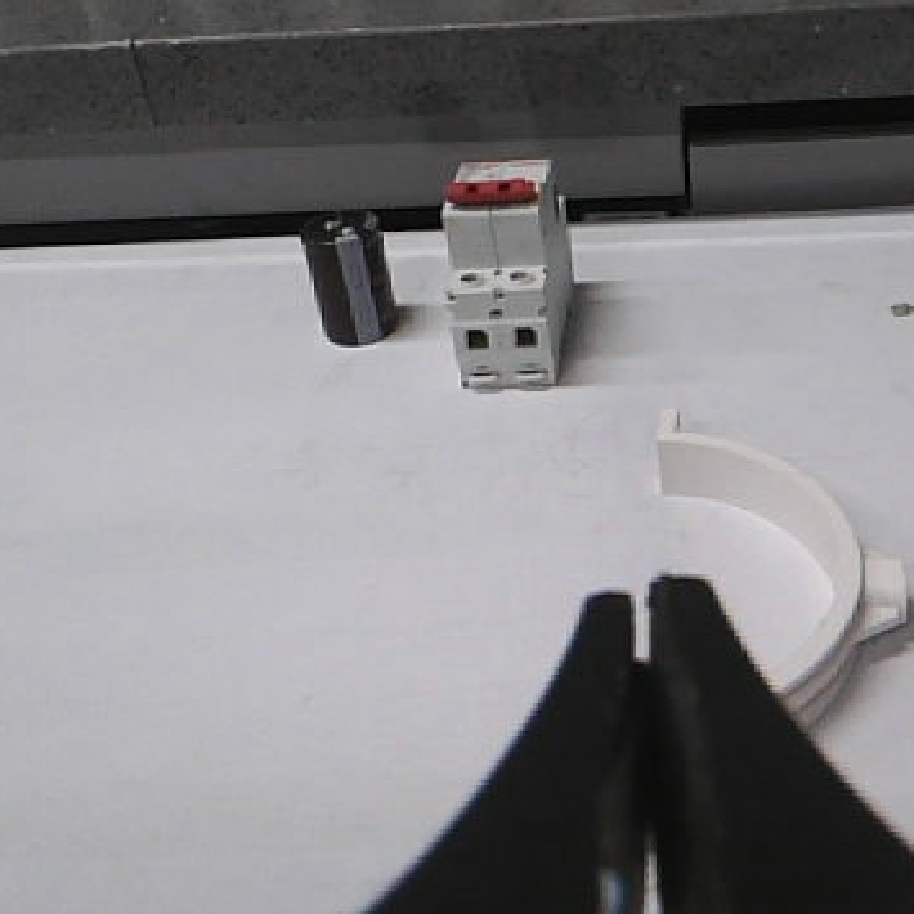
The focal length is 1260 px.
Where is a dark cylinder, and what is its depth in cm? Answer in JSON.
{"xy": [343, 240], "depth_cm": 48.2}
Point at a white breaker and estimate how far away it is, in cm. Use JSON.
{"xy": [508, 292], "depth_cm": 44.7}
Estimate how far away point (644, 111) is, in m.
0.553
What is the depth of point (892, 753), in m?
0.313
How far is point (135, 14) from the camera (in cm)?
57.6
